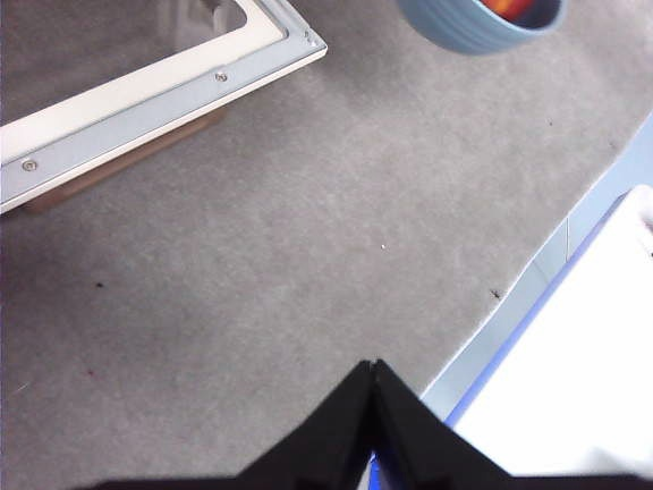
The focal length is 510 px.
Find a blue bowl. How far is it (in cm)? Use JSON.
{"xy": [461, 25], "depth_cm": 29.4}
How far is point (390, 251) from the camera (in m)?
0.379
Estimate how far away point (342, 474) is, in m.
0.084
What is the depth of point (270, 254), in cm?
34.0
